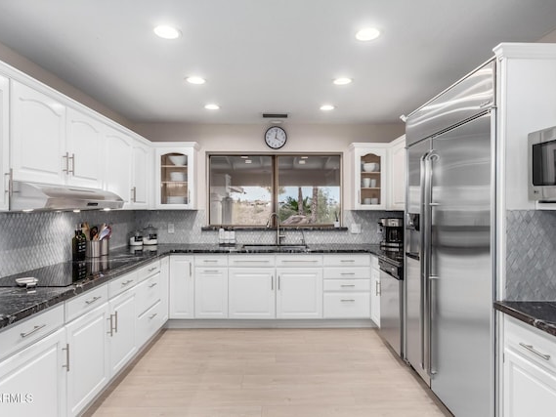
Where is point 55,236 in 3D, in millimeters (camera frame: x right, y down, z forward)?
(-1859, 237, 3020)

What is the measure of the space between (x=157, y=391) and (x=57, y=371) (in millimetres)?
927

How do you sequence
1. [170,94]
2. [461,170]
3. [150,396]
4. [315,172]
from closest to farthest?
[461,170] → [150,396] → [170,94] → [315,172]

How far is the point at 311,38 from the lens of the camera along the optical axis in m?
2.37

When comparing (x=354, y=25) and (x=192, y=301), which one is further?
(x=192, y=301)

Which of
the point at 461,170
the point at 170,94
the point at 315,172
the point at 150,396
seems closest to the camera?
the point at 461,170

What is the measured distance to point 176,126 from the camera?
15.7 feet

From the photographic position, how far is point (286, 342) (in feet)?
12.1

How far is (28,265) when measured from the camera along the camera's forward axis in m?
2.68

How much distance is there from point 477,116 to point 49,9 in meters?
2.43

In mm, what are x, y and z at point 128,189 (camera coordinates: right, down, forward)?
(-1523, -188, 3689)

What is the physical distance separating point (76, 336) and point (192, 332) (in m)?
1.96

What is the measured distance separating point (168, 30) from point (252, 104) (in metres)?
1.66

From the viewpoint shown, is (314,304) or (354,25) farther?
(314,304)

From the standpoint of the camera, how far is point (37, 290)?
2.06m

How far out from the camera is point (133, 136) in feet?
12.6

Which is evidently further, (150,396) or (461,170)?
(150,396)

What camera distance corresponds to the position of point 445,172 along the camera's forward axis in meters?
2.30

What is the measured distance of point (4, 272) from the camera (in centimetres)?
243

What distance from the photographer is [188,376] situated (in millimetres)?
2934

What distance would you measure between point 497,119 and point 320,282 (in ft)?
8.76

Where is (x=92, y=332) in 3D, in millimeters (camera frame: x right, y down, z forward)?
(-1205, 806, 2350)

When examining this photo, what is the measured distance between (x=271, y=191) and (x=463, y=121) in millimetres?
3053
